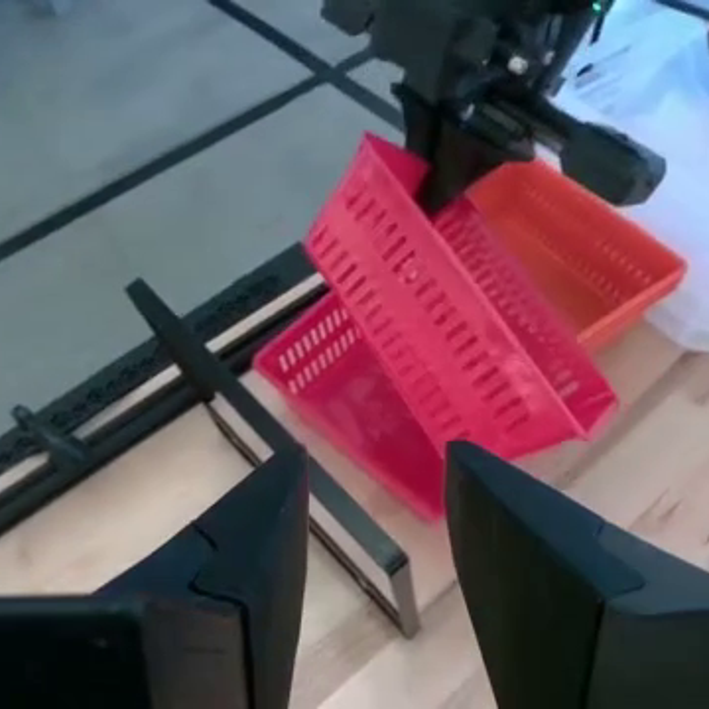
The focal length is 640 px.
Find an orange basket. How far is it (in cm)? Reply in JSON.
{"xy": [605, 272], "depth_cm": 43.9}
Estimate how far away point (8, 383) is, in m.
1.60
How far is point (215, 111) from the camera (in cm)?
215.6
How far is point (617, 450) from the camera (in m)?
0.45
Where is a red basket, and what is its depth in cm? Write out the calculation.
Pixel: (499, 383)
Edges: (348, 173), (544, 447)
Size in the image = √((544 - 348)² + (447 - 173)²) = 337 px
Physical size ≈ 14.3 cm
Distance from the camera = focal length × physical size / size in the image = 640 × 14.3 / 337 = 27.2 cm
